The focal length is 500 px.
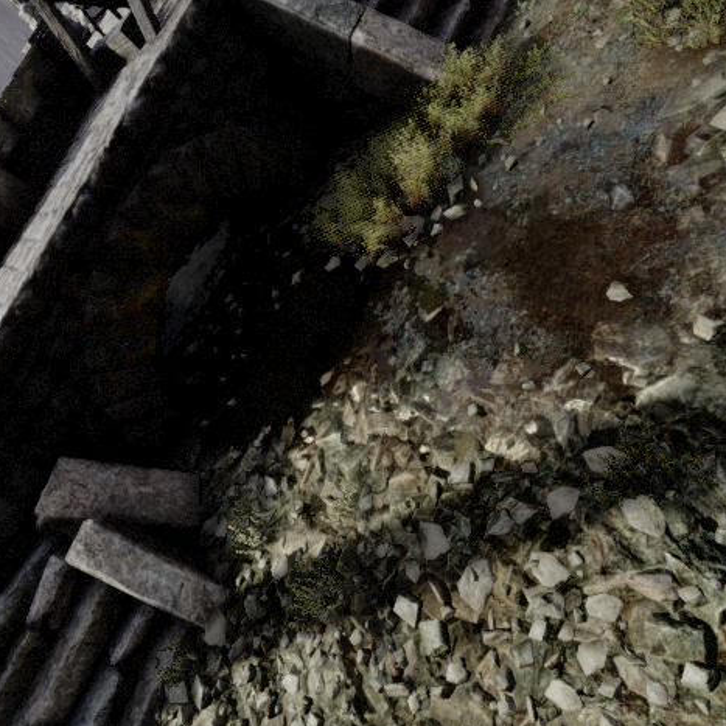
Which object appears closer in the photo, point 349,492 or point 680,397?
point 680,397

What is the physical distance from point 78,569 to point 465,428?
289 centimetres

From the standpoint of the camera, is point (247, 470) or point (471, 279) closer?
point (471, 279)

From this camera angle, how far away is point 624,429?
2044 millimetres

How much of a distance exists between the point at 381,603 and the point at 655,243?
226cm

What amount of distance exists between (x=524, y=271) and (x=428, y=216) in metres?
1.05

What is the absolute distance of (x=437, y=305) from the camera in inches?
126

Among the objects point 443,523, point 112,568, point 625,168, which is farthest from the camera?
point 112,568

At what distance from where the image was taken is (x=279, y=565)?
3053mm

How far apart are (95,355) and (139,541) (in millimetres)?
1561

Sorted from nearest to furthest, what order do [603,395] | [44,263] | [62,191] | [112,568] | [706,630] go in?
[706,630] → [603,395] → [112,568] → [44,263] → [62,191]

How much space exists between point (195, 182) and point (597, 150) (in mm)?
3079

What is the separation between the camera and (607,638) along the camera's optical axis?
71.9 inches

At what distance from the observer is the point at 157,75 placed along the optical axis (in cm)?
400

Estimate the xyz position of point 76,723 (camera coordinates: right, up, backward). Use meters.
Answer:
(-1.97, -2.50, -3.29)

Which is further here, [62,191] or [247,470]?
[62,191]

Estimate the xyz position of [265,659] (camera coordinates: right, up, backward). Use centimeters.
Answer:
(-57, -175, -281)

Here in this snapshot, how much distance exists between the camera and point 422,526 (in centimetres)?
254

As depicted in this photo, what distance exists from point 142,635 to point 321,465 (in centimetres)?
175

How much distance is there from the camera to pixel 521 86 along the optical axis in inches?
144

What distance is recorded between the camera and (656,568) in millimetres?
1829

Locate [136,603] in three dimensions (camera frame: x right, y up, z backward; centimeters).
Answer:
(-160, -171, -342)

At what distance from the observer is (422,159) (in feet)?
11.9
